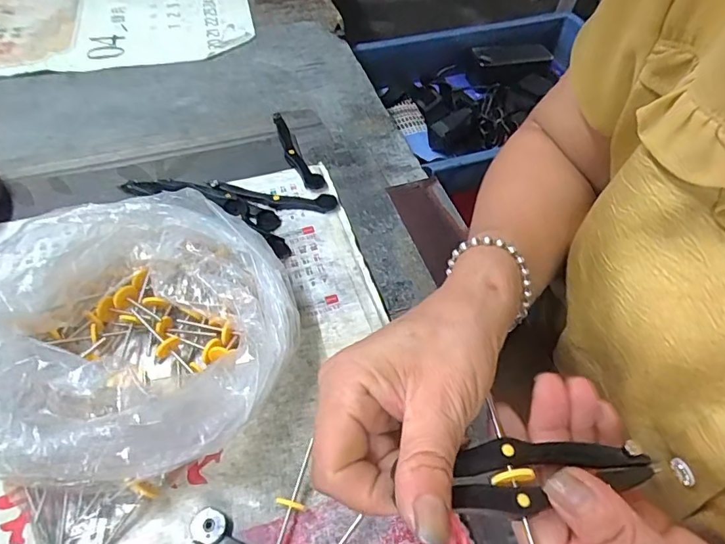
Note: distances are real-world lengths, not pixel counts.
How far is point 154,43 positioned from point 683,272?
56.7 cm

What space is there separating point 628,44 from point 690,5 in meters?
0.033

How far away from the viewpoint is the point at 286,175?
1.424 ft

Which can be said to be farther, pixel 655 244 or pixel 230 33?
pixel 230 33

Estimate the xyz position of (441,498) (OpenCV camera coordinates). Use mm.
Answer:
(28, 80, 175)

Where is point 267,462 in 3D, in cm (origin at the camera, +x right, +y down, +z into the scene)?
(-5.6, 11.3, 29.6)

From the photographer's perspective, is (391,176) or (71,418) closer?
(71,418)

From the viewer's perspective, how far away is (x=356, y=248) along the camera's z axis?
1.271 ft

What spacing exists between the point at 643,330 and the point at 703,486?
7.1 cm

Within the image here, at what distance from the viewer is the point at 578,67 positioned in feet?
0.975

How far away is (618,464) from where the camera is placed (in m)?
0.213

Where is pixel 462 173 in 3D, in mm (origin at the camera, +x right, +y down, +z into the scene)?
(124, -122, 612)

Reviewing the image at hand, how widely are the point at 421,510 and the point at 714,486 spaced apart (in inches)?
5.39

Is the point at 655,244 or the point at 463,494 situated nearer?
the point at 463,494

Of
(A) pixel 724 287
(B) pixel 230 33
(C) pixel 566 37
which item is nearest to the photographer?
(A) pixel 724 287

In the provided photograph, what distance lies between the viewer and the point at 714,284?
20.7 cm

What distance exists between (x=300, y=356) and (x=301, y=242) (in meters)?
0.101

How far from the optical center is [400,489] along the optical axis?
17.9 centimetres

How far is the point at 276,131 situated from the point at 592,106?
28.7 centimetres

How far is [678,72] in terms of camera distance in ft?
0.763

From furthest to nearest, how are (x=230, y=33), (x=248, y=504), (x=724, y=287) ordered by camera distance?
1. (x=230, y=33)
2. (x=248, y=504)
3. (x=724, y=287)

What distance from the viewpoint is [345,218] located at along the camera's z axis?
406mm

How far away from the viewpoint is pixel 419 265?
385 mm
